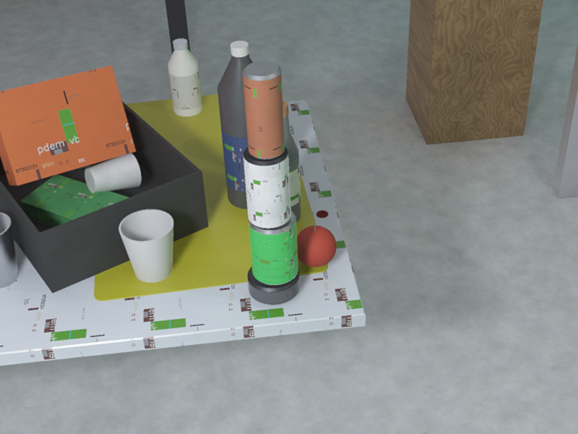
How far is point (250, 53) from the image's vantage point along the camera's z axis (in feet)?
12.233

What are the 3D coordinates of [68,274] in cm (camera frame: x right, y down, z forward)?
(-36.6, 9.5, 144.0)

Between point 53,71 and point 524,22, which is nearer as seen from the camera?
point 524,22

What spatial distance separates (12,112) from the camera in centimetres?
149.4

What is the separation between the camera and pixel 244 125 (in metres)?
1.503

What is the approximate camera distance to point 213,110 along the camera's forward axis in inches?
75.30

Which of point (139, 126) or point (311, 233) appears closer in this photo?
point (311, 233)

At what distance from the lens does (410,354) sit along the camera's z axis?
7.449ft

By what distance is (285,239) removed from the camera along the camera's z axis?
52.37 inches

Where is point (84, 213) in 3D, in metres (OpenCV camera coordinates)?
(-0.366, -0.007, 1.549)

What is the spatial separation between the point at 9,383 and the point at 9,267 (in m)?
0.903

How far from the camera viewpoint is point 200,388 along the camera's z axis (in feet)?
7.219

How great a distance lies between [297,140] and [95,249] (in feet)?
1.760

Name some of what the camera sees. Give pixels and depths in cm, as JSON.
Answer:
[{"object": "can", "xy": [264, 109], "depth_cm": 119.7}]

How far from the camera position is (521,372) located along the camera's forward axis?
7.230 ft

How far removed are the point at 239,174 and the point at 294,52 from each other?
7.365ft

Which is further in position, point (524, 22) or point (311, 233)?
point (524, 22)

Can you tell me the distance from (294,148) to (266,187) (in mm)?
237
